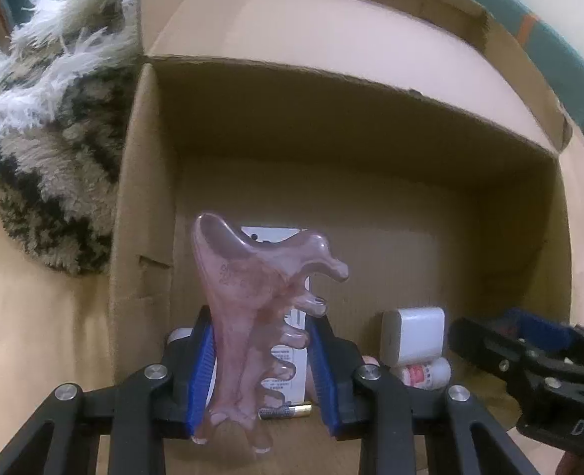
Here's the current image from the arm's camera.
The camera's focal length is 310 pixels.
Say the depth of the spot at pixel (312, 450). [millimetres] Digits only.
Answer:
131
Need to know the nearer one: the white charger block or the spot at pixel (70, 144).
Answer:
spot at pixel (70, 144)
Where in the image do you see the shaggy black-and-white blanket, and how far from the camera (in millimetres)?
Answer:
(57, 154), 144 mm
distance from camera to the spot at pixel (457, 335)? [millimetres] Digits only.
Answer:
129
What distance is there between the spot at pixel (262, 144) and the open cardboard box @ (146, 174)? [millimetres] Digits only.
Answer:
86
